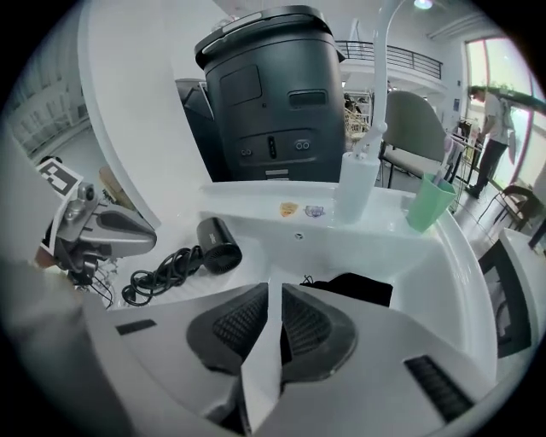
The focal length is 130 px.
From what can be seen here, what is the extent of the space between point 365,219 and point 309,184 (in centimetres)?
13.9

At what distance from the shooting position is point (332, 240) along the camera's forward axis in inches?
9.11

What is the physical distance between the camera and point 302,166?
1.592 feet

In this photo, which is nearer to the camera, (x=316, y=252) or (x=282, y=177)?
(x=316, y=252)

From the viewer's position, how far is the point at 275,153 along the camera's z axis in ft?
1.550

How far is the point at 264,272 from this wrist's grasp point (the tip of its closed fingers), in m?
0.214

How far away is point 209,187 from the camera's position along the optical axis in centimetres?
39.0

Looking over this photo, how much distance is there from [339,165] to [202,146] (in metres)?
0.759

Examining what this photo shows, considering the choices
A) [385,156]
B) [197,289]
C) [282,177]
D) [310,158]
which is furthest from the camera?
[385,156]

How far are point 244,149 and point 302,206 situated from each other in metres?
0.396

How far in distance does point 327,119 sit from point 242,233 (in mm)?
456

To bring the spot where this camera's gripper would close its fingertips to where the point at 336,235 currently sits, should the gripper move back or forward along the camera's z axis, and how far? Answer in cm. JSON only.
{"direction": "forward", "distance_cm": 11.6}

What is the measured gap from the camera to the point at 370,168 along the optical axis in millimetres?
141

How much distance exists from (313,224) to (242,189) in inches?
8.45

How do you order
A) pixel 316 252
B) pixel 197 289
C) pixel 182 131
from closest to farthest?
pixel 197 289
pixel 316 252
pixel 182 131

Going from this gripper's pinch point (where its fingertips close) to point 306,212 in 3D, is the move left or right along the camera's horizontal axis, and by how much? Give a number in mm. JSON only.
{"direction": "right", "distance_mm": 71}

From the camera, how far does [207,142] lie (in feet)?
2.210

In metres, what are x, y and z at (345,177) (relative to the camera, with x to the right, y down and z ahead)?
(0.107, -0.064, 0.177)

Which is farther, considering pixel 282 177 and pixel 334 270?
pixel 282 177

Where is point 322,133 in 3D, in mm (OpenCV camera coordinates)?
(166, -301, 390)

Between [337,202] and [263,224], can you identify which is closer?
[337,202]

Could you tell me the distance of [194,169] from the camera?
379 millimetres

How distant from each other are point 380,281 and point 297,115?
543mm

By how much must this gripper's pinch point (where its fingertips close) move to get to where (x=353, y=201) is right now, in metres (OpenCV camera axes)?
(0.132, -0.080, 0.078)

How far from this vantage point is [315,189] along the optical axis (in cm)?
27.4

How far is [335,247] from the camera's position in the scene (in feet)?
0.780

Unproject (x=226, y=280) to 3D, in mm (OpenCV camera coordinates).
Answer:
(-91, 116, 221)
